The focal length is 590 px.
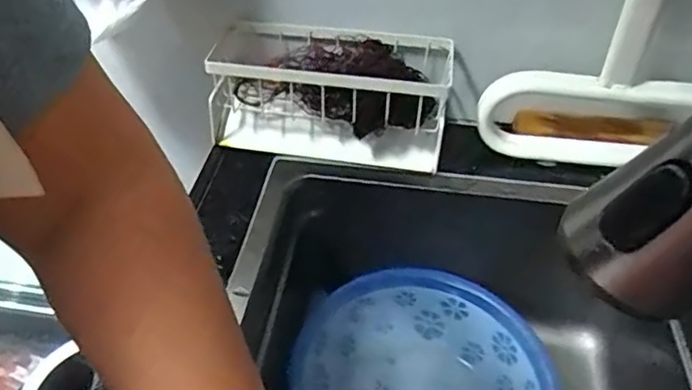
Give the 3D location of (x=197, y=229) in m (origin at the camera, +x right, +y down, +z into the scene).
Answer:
(-0.079, 0.018, 0.310)

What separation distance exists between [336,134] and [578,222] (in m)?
0.393

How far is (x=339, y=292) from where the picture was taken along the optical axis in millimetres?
600

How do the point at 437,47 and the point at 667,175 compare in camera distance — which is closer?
the point at 667,175

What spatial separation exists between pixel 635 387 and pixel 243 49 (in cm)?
54.6

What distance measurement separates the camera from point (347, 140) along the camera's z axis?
60.1cm

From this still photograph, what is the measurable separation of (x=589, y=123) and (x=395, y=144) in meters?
0.189

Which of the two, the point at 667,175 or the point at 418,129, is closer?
the point at 667,175

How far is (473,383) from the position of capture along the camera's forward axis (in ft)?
2.174

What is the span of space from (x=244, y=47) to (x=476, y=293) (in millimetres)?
349

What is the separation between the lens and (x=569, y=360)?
0.631 metres

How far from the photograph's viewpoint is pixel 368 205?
607 millimetres

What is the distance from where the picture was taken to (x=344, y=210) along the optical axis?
616 millimetres

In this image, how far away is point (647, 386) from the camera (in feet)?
2.134

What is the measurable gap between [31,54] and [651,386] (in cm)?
66.0

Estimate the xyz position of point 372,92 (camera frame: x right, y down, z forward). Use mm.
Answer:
(24, -94, 539)

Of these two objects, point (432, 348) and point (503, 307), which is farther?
point (432, 348)

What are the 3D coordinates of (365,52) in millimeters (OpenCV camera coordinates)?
(19, -141, 580)

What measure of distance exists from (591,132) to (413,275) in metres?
0.228

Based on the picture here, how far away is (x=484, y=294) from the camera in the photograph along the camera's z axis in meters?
0.608

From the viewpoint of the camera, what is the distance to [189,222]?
0.308m

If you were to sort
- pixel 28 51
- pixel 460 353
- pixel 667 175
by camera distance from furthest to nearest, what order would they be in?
pixel 460 353, pixel 28 51, pixel 667 175

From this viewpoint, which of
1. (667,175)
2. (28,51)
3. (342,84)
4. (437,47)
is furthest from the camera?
(437,47)
